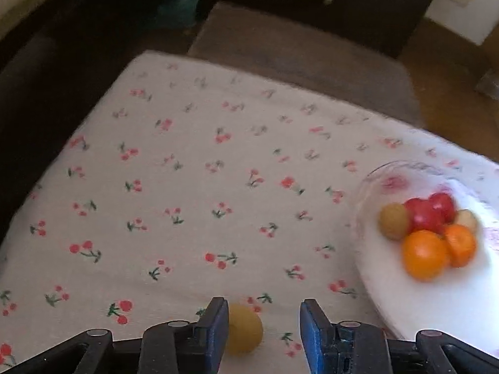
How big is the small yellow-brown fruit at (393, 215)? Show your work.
True size: about 2.7 cm
Edge pixels: (393, 202), (393, 240)
Apparent size = 240 - 202 = 38 px
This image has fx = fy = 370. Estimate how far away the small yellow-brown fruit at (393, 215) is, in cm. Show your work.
Distance = focal length * true size / apparent size = 370 * 2.7 / 38 = 26.3 cm
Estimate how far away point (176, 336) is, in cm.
10.3
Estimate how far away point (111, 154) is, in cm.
24.3
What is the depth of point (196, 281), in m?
0.213
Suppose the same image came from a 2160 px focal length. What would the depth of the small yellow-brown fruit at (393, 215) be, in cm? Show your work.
Distance = focal length * true size / apparent size = 2160 * 2.7 / 38 = 153.5 cm
